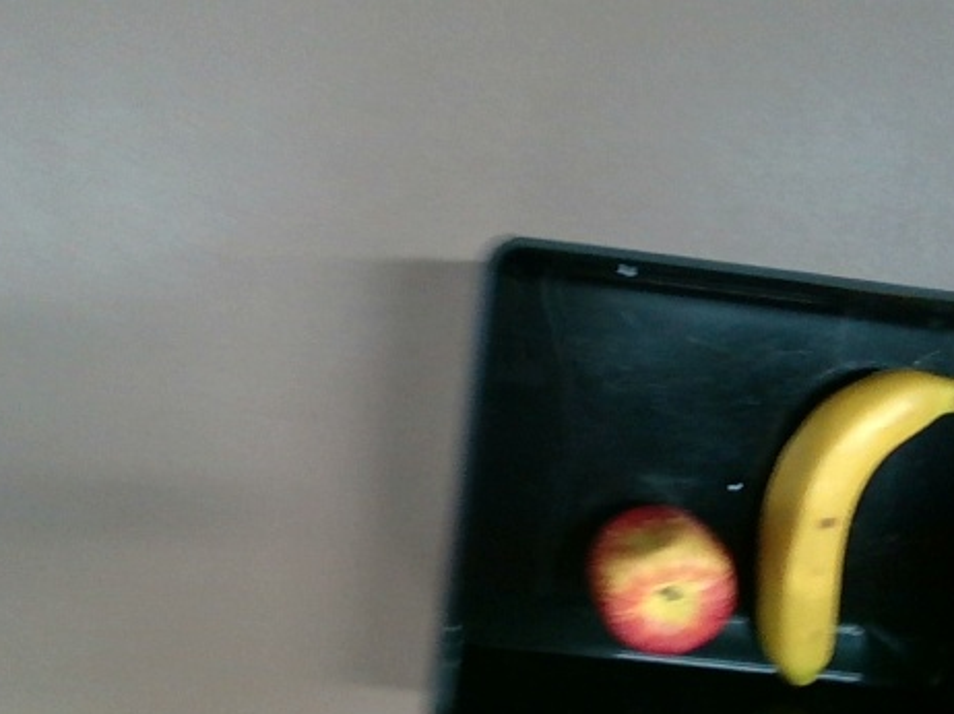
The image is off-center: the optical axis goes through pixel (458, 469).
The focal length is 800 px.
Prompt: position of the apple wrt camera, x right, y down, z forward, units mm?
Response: (99, 51, 392)

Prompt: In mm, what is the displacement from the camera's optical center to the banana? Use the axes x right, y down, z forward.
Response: (192, -5, 412)

